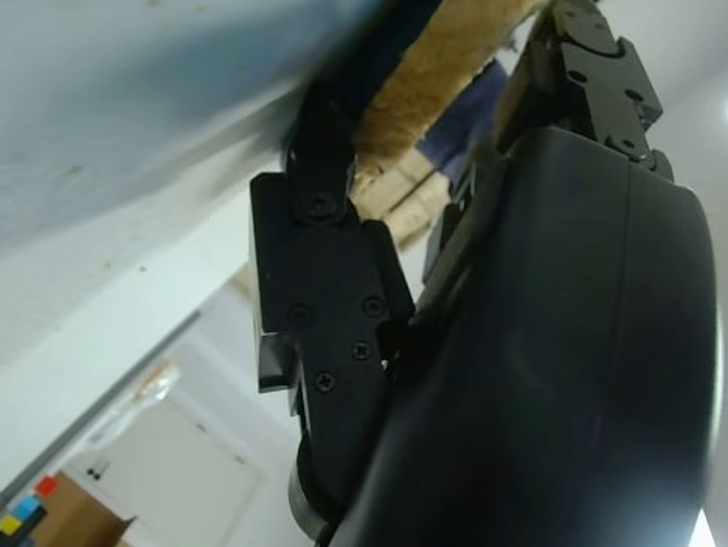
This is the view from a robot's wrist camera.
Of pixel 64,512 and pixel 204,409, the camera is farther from pixel 204,409.
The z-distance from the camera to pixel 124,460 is 3.7 m.
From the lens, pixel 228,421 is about 4.4 m away.
